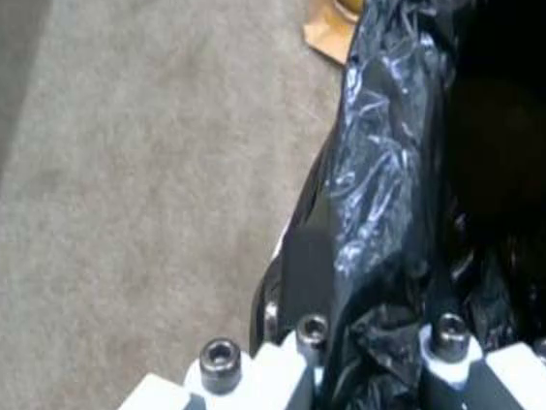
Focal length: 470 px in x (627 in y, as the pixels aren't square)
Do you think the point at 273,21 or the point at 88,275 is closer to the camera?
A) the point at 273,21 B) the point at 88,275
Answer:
B
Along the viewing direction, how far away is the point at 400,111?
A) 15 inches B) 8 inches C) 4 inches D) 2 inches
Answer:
C
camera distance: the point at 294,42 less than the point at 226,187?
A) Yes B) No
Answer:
B
